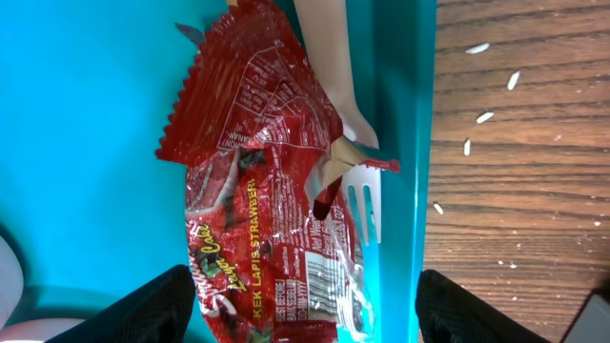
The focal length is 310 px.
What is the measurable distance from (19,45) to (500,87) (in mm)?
171

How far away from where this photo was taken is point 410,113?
4.07 inches

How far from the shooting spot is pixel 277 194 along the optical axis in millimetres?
108

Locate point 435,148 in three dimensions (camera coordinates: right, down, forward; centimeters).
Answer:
(5.2, -1.0, 12.3)

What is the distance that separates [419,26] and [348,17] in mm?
22

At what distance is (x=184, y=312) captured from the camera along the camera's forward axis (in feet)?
0.29

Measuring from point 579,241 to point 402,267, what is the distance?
84 mm

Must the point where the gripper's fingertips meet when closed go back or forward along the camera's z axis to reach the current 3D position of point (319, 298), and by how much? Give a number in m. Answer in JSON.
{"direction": "forward", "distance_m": 0.027}

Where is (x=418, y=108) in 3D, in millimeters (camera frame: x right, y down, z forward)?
(37, -21, 101)

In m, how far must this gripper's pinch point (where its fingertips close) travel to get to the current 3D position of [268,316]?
0.04

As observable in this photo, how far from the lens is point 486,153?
0.12 metres

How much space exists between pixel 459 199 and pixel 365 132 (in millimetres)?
58

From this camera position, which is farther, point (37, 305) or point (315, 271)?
point (37, 305)

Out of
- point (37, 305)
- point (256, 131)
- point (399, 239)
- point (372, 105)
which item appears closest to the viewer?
point (256, 131)

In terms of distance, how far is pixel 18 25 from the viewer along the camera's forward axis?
10.5 cm

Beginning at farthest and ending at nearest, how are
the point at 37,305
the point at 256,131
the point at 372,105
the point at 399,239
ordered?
the point at 37,305, the point at 399,239, the point at 372,105, the point at 256,131

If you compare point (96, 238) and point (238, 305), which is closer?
point (238, 305)

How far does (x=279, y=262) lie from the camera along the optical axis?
0.12 metres

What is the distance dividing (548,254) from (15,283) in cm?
26.6

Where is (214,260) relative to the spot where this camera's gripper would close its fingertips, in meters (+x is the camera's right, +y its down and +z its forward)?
(-0.034, 0.000, 0.023)

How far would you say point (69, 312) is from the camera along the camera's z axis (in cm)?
18.4

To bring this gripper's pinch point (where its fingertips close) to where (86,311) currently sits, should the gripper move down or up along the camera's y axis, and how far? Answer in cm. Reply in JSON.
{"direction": "down", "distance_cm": 4.9}

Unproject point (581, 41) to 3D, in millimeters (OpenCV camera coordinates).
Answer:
(91, -43, 101)

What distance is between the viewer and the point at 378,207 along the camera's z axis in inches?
5.06

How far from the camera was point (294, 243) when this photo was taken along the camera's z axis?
114mm

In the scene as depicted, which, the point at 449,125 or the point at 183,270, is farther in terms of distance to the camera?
the point at 449,125

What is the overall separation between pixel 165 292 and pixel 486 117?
12.1 cm
